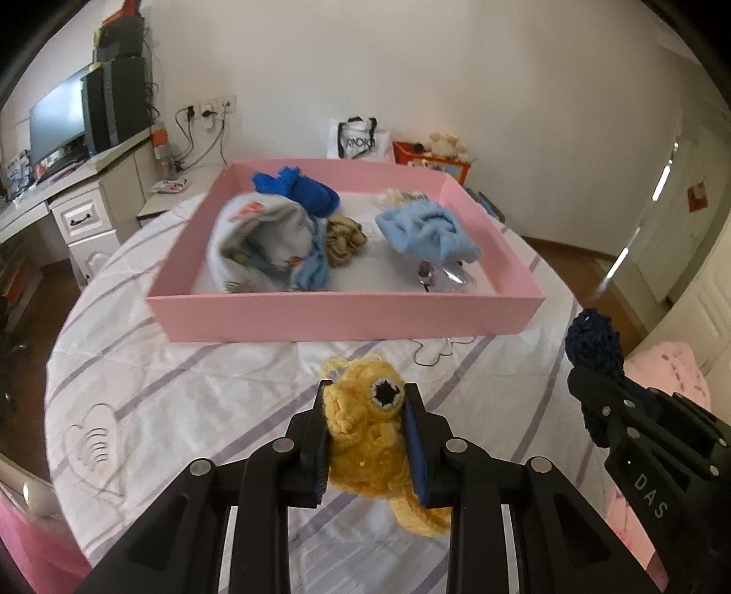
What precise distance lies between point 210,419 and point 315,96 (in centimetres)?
145.9

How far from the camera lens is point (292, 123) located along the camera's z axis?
1.143 metres

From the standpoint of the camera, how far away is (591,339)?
13.8 centimetres

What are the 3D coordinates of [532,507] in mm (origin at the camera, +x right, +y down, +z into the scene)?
(41, 47, 55)

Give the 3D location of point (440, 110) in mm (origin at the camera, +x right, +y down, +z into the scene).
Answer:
(351, -1118, 1200)

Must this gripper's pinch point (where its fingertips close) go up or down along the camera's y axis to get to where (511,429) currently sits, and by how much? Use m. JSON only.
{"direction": "down", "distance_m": 0.054}

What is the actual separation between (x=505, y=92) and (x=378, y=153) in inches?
34.20

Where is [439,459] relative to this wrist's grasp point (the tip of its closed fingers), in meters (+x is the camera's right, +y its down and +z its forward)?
(0.019, 0.004, -0.056)

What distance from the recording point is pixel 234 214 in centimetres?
19.2

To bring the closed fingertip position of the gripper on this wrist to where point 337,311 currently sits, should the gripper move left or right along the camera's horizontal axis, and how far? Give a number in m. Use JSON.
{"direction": "left", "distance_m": 0.027}

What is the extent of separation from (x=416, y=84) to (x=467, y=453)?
1594mm

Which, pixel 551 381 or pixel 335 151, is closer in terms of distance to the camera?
pixel 551 381

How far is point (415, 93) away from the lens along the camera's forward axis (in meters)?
1.115

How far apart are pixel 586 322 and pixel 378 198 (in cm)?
34.7

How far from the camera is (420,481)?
0.234ft

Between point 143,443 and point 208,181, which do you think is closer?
point 143,443

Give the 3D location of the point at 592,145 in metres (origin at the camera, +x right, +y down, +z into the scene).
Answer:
(1.580, -1.277, 1.339)

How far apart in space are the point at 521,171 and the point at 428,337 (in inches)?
72.78

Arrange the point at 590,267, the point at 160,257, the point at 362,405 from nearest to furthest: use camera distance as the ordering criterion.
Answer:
the point at 362,405 → the point at 160,257 → the point at 590,267

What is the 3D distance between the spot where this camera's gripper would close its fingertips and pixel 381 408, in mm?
34

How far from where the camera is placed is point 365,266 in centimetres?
31.2

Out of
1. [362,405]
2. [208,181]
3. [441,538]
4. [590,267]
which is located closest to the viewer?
[362,405]

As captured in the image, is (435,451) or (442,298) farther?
(442,298)

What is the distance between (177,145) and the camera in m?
1.036

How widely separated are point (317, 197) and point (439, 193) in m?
0.210

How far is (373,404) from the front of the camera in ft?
0.319

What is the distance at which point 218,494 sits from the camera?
6.1cm
